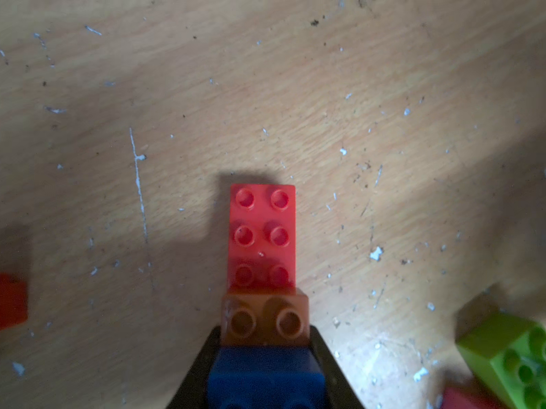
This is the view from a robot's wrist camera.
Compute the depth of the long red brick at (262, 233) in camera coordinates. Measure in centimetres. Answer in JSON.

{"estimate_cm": 9.5}

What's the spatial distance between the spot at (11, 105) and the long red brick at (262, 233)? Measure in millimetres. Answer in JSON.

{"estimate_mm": 150}

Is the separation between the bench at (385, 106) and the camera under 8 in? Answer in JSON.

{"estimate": true}

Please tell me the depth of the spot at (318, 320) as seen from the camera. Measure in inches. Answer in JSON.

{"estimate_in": 4.7}

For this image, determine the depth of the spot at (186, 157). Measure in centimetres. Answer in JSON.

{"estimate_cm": 12.2}

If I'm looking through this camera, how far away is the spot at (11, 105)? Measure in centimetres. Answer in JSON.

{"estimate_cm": 11.5}

